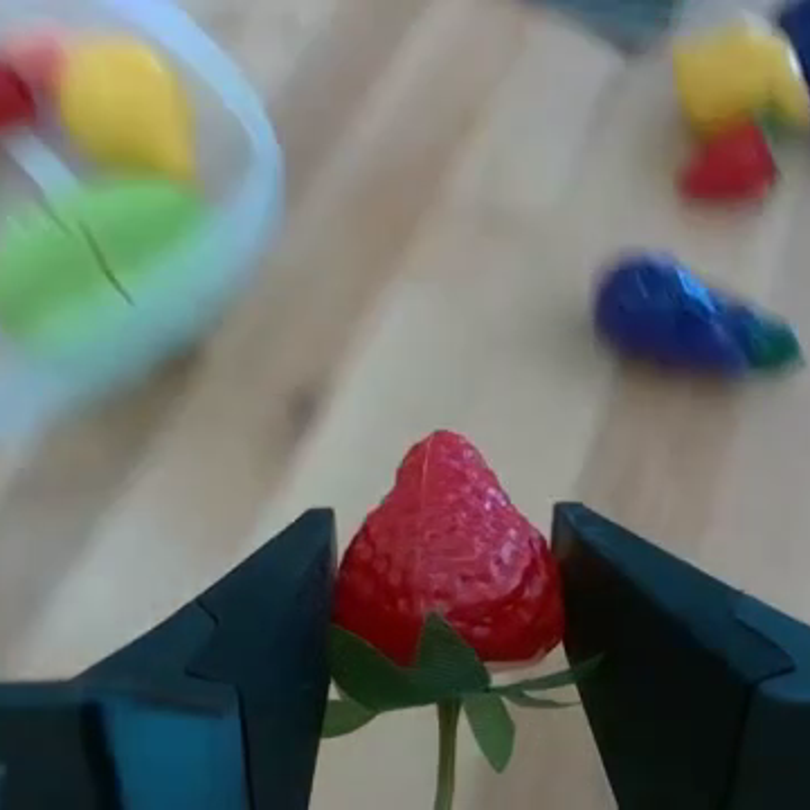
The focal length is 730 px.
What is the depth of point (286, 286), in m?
0.268
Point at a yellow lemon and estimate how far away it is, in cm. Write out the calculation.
Location: (124, 104)
Edges: (59, 109), (190, 109)
Apparent size = 190 - 59 = 131 px
Real size ≈ 4.3 cm
Distance = focal length * real size / apparent size = 730 * 4.3 / 131 = 24.0 cm
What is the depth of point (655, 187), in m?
0.303
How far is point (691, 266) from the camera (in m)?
0.288
